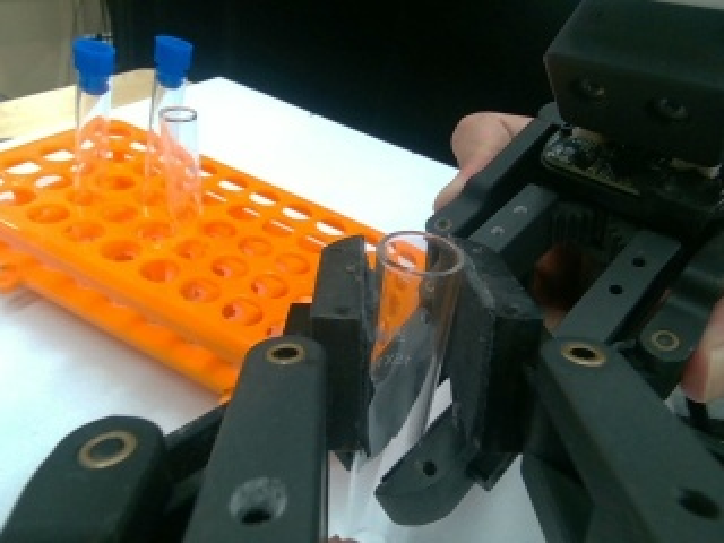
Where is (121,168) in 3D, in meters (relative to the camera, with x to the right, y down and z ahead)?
(-0.140, -0.060, 0.282)

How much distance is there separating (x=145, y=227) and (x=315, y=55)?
3.437 ft

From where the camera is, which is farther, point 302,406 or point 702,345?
point 702,345

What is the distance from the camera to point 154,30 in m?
1.284

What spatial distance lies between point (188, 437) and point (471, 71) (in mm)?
1060

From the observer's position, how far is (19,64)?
1702 mm

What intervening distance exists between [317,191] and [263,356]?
0.346m

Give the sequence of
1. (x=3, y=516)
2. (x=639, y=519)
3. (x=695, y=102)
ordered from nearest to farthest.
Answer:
(x=639, y=519) → (x=695, y=102) → (x=3, y=516)

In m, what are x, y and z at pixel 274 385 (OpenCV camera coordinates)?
(-0.012, 0.015, 0.066)

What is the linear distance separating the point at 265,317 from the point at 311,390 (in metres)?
0.153

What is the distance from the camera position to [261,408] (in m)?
0.061

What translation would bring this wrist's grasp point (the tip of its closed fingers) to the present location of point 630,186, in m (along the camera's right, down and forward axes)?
(0.062, -0.024, 0.016)

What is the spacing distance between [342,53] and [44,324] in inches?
40.89

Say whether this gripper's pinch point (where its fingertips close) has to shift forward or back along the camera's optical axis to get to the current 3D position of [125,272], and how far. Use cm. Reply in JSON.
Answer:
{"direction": "forward", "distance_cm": 10.4}

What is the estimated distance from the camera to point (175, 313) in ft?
0.679

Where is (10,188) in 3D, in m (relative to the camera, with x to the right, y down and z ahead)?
(-0.179, -0.042, 0.245)

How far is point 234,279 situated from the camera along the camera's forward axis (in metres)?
0.229

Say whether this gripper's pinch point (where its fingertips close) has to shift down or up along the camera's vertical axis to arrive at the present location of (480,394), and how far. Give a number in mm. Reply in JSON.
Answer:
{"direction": "down", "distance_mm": 18}

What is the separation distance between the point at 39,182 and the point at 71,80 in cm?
171.5

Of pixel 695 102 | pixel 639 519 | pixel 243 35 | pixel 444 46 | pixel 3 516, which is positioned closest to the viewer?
pixel 639 519

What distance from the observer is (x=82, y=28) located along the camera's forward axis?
1577 millimetres

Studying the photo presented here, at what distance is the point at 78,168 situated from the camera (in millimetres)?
246

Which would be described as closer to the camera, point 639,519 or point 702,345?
point 639,519

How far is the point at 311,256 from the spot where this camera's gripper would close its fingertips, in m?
0.150

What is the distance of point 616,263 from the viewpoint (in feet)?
0.399

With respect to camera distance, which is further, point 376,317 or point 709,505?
point 376,317

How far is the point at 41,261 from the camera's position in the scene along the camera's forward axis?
0.742ft
